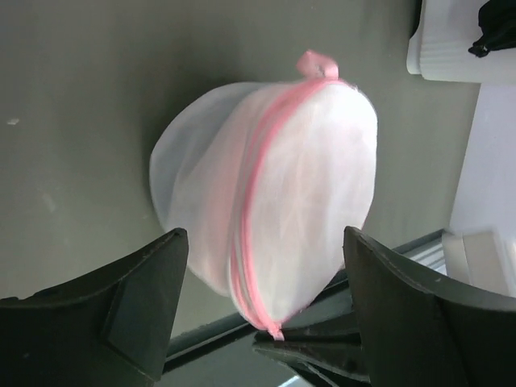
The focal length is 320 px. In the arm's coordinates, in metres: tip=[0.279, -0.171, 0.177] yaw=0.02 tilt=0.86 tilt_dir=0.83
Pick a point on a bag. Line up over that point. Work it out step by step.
Bag: pixel (264, 167)
Where the gripper would land: (154, 178)
Error right in the picture ≈ 0.022 m
Error up in the picture ≈ 0.026 m
Picture right, in the arm's axes = (cos(yaw), sin(yaw)) = (cos(0.02), sin(0.02)) = (1.000, 0.020)
Picture up, in the arm's axes = (-sin(yaw), cos(yaw)) = (-0.020, 1.000)
Move = error right * picture right + error up * picture up = 0.022 * (1.000, 0.020) + 0.026 * (-0.020, 1.000) = (0.021, 0.026) m
New position = tip + move = (0.279, -0.171) + (0.021, 0.026) = (0.300, -0.145) m
Distance to move = sqrt(0.021^2 + 0.026^2) = 0.033 m
Lined up already (within 0.02 m)? 0.033 >= 0.02, so no
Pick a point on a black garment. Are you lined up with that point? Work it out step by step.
Black garment: pixel (497, 14)
Where the gripper would land: (154, 178)
Error right in the picture ≈ 0.349 m
Error up in the picture ≈ 0.148 m
Picture right, in the arm's axes = (cos(yaw), sin(yaw)) = (cos(0.02), sin(0.02)) = (1.000, 0.020)
Picture up, in the arm's axes = (-sin(yaw), cos(yaw)) = (-0.020, 1.000)
Move = error right * picture right + error up * picture up = 0.349 * (1.000, 0.020) + 0.148 * (-0.020, 1.000) = (0.346, 0.155) m
New position = tip + move = (0.279, -0.171) + (0.346, 0.155) = (0.625, -0.016) m
Distance to move = sqrt(0.346^2 + 0.155^2) = 0.379 m
Lined up (within 0.02 m)? 0.379 >= 0.02, so no
